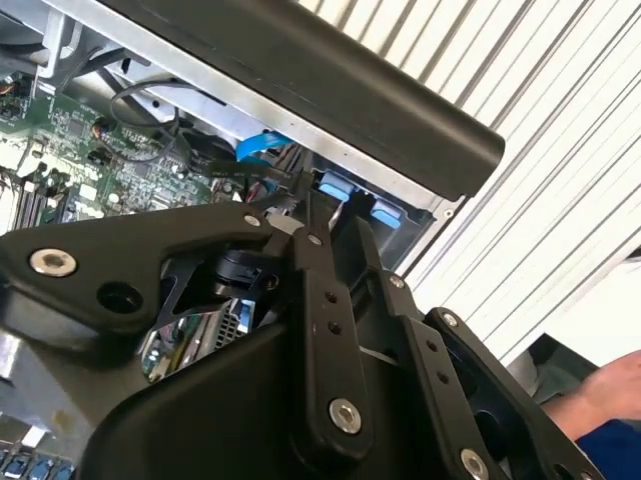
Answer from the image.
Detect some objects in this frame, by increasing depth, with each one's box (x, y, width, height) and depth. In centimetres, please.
blue plastic latch: [318, 172, 37, 30], 20.2 cm
blue plastic latch: [371, 200, 31, 30], 20.7 cm
black cable: [77, 48, 51, 28], 21.2 cm
black cable: [110, 80, 90, 49], 23.2 cm
green circuit board: [0, 94, 220, 132], 33.1 cm

